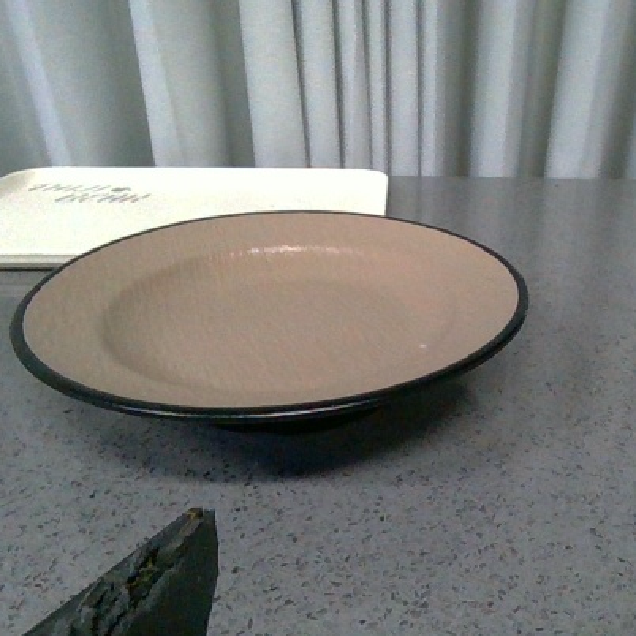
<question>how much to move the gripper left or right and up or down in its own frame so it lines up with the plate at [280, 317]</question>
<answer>left: 7.4 centimeters; down: 6.3 centimeters</answer>
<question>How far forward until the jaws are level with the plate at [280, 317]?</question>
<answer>22.7 centimeters</answer>
